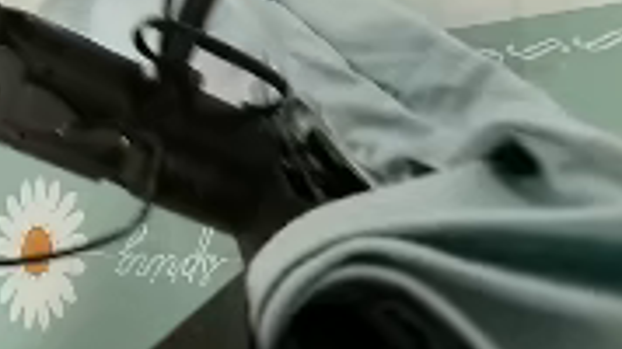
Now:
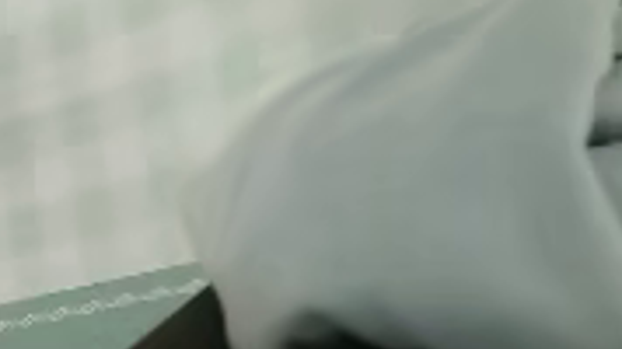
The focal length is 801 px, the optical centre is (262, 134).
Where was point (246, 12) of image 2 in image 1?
out of view
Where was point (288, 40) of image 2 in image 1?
out of view
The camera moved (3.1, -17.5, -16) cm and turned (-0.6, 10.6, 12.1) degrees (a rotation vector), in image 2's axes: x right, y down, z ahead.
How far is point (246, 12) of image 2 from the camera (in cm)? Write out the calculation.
Match in image 1: out of view, so can't triangulate
Depth by eye ~ 62.8 cm
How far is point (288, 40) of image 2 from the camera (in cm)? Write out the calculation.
Match in image 1: out of view, so can't triangulate
Depth by eye ~ 61.0 cm
